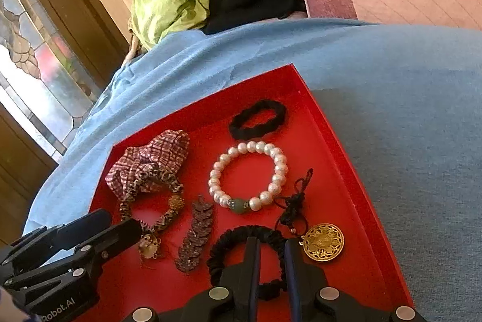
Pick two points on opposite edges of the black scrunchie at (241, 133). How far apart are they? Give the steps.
Real size ≈ 6.0 cm
Opposite edges: (232, 136), (284, 105)
Size in the image = √((284 - 232)² + (136 - 105)²) = 61 px
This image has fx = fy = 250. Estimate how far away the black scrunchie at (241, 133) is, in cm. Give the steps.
Distance from the camera = focal length · real size / size in the image = 250 · 6.0 / 61 = 24.6 cm
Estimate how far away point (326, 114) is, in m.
0.22
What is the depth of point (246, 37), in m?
0.39
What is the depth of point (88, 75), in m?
0.76
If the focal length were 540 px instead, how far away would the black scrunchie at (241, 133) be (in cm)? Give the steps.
Distance from the camera = focal length · real size / size in the image = 540 · 6.0 / 61 = 53.1 cm
